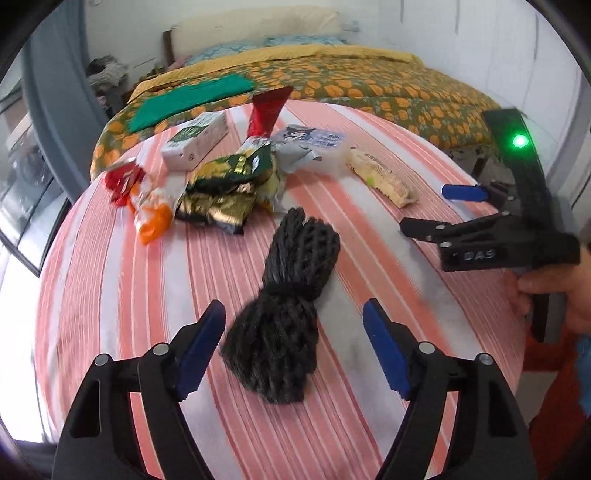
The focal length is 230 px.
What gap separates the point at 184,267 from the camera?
18.1cm

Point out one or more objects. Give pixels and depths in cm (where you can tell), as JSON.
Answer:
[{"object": "green-gold wrapper", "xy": [225, 185], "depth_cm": 19.0}, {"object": "orange-red wrapper", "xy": [148, 199], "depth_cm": 19.4}, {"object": "white carton", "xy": [196, 140], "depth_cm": 25.8}, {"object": "striped round table", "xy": [369, 406], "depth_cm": 11.2}, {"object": "red pouch", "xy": [268, 109], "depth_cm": 19.7}, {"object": "clear plastic box", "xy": [314, 148]}]

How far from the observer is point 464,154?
76.0 cm

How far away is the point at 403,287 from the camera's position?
16.1cm

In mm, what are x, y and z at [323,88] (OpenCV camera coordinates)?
(72, -403, 463)

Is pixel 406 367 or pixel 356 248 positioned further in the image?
pixel 356 248

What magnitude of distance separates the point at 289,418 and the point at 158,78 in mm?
1255

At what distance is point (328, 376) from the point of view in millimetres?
127

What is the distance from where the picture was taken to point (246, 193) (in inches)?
7.61

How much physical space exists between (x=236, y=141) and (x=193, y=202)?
0.566ft

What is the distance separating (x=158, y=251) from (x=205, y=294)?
0.08 m

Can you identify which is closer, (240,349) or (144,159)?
(240,349)

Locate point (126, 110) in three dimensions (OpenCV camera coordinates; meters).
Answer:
(-0.501, -0.412, 0.440)

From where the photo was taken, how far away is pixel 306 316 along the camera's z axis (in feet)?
0.41

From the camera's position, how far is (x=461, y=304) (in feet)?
0.48

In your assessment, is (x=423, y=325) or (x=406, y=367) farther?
(x=423, y=325)

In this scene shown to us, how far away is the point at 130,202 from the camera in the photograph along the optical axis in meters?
0.21

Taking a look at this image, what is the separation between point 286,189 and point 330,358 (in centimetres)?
16.9
